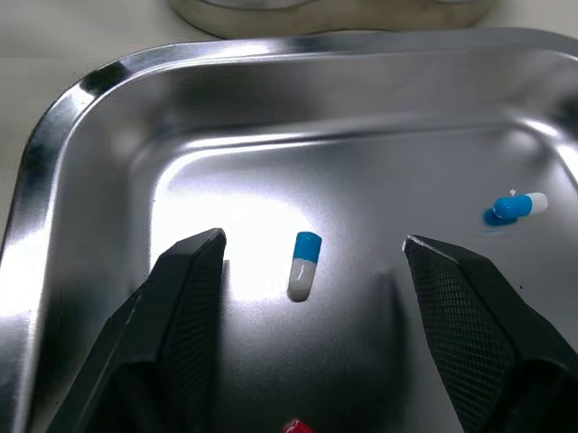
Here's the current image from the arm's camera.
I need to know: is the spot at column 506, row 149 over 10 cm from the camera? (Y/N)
Y
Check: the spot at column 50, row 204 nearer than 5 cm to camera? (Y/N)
N
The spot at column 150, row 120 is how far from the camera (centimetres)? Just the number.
11.9
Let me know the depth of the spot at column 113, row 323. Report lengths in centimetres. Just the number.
6.5
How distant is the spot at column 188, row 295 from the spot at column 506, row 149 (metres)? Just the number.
0.136
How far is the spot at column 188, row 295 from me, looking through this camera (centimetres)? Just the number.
7.0
